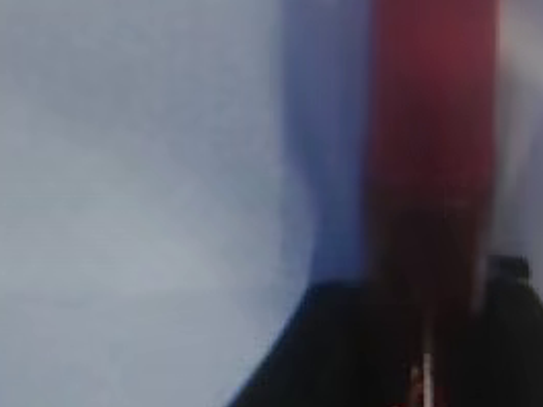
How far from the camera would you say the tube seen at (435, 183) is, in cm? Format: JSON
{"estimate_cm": 10}
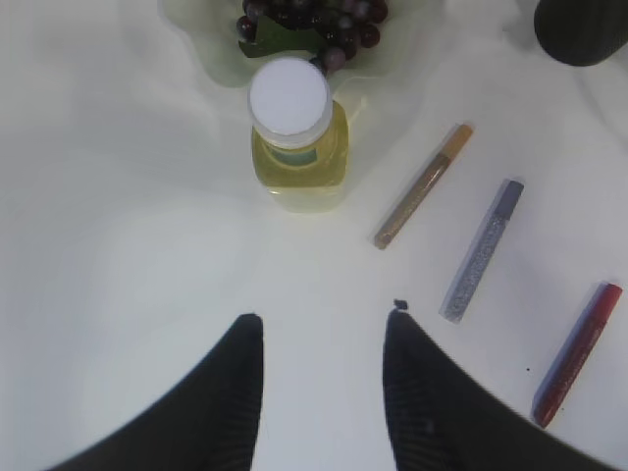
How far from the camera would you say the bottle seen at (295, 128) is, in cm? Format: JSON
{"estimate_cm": 23}
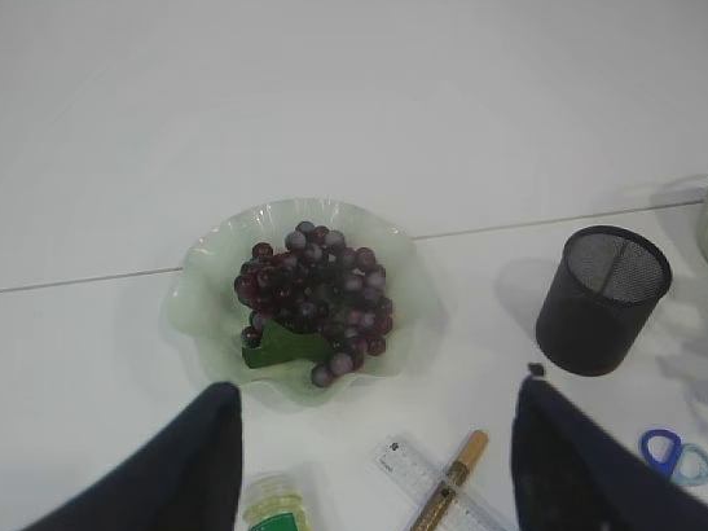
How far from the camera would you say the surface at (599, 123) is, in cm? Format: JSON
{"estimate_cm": 78}
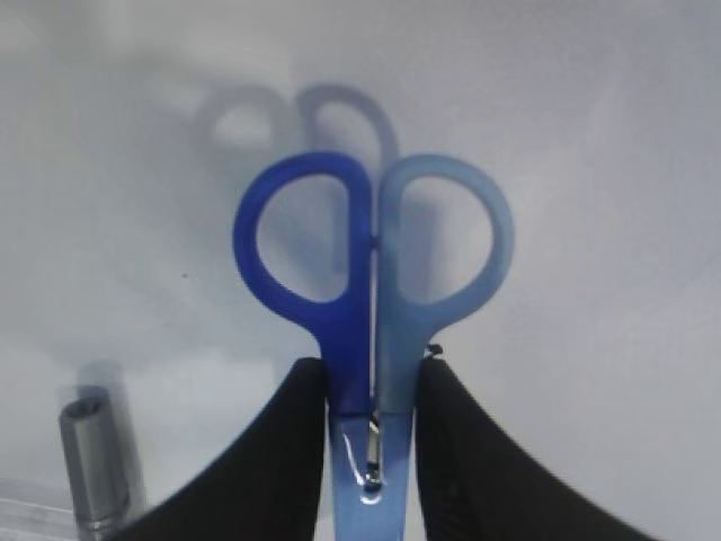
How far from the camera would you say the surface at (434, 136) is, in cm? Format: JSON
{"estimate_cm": 14}
